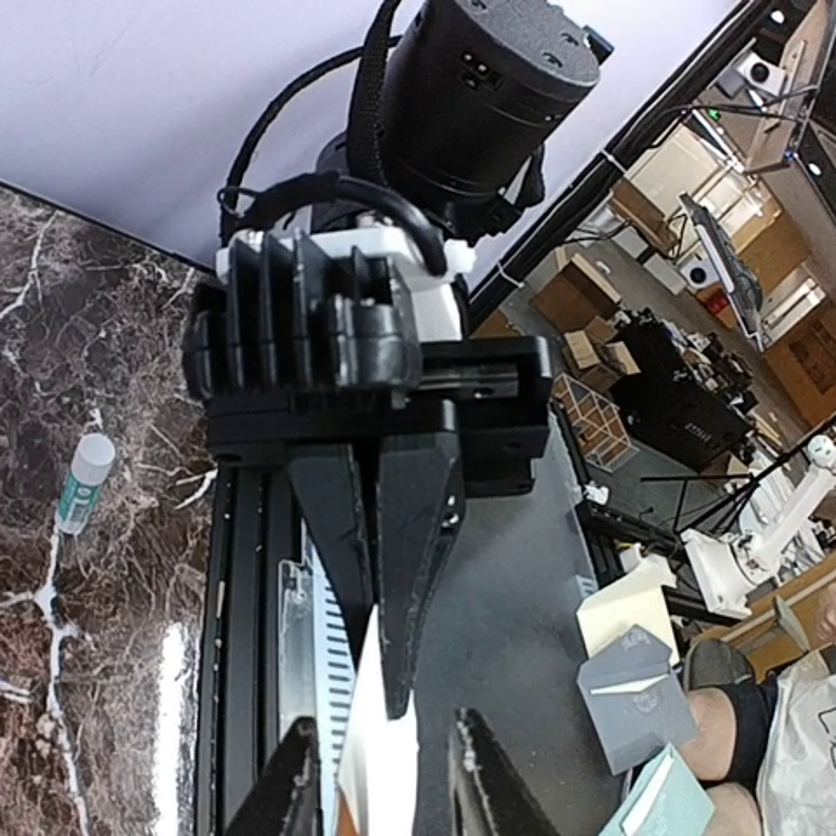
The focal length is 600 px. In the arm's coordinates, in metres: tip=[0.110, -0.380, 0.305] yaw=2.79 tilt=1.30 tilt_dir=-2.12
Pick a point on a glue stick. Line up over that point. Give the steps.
Glue stick: pixel (93, 462)
Spot straight below the gripper: (92, 832)
Gap right in the picture ≈ -0.063 m
Gap up in the picture ≈ 0.189 m
Picture right, in the arm's axes = (cos(yaw), sin(yaw)) = (cos(2.79), sin(2.79)) = (-0.939, 0.344)
Picture up, in the arm's axes = (-sin(yaw), cos(yaw)) = (-0.344, -0.939)
Move = gap right × picture right + gap up × picture up = -0.063 × (-0.939, 0.344) + 0.189 × (-0.344, -0.939) = (-0.006, -0.199) m
Target = tip + move = (0.110, -0.380) + (-0.006, -0.199) = (0.104, -0.579) m
Length of the move = √((-0.006)² + (-0.199)²) = 0.199 m
Lined up to begin with (within 0.02 m)? 0.199 ≥ 0.02, so no
